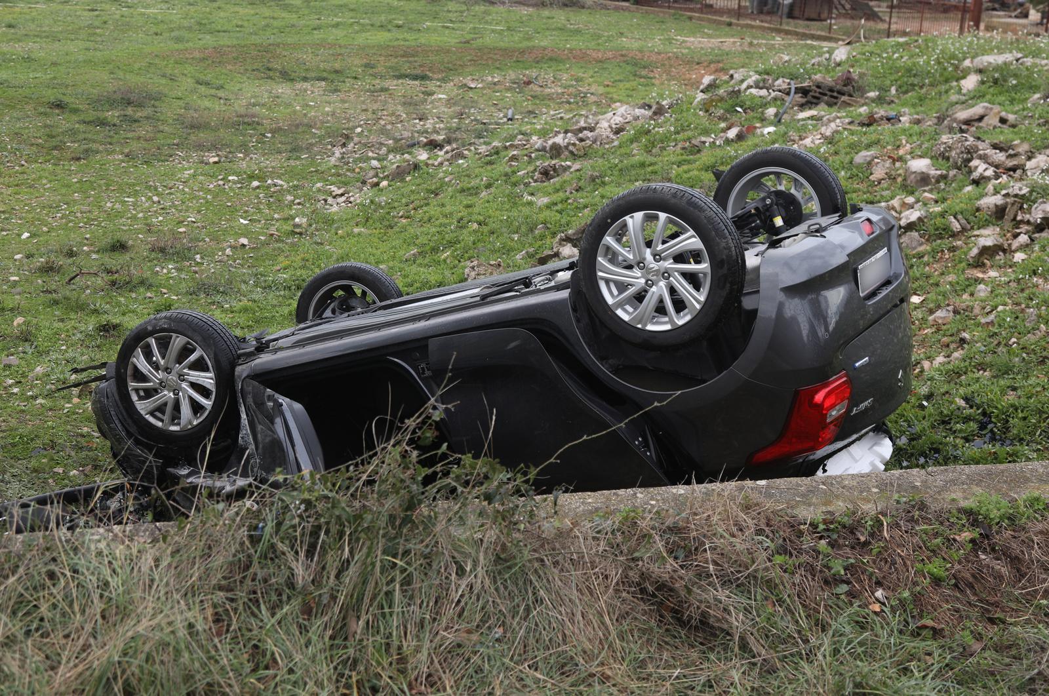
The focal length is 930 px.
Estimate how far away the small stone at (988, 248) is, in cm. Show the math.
Opposite edges: (967, 257), (1003, 242)
Physical size ≈ 29.8 cm
Apparent size = √((1003 − 967)² + (257 − 242)²) = 39 px
Distance = focal length × physical size ÷ apparent size = 930 × 29.8 ÷ 39 = 710.6 cm
